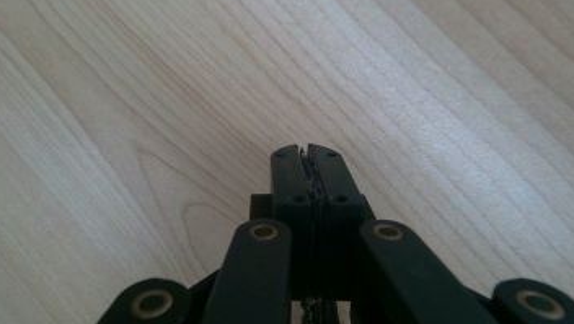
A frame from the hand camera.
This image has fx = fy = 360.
> Distance of pixel (323,30) from the lens (inches)? Answer in JSON.
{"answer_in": 5.1}
> Distance of pixel (209,132) from the lens (inches)? Answer in JSON.
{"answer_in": 5.3}
> Distance of pixel (2,165) from the lens (inches)? Answer in JSON.
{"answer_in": 5.6}
